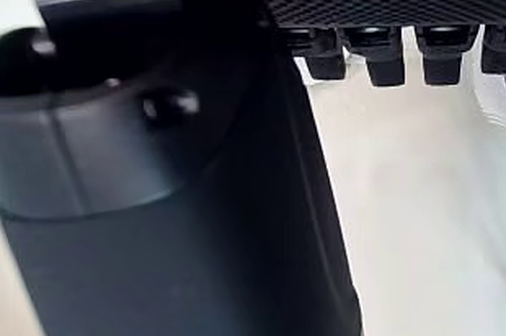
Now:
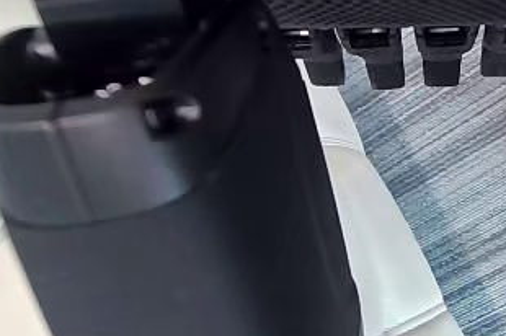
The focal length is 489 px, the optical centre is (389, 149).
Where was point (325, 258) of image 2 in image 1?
on the gripper
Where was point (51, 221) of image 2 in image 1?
on the gripper
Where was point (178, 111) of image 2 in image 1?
on the gripper
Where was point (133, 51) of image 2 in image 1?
on the gripper
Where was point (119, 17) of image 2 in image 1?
on the gripper
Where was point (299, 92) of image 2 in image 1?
on the gripper
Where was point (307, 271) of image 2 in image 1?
on the gripper
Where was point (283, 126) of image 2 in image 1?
on the gripper
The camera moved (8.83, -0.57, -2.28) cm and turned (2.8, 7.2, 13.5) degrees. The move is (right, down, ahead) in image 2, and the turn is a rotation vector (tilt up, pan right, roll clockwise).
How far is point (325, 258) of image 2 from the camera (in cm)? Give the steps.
In image 1: it moves with the camera, so can't triangulate
Estimated depth ≈ 6.2 cm
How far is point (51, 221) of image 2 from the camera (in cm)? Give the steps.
In image 1: it moves with the camera, so can't triangulate
Estimated depth ≈ 4.4 cm
